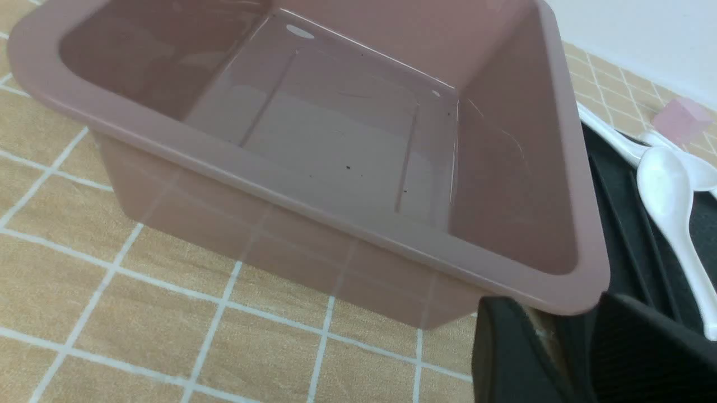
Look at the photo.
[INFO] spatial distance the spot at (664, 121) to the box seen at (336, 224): 19.4 inches
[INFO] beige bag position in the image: No beige bag in view
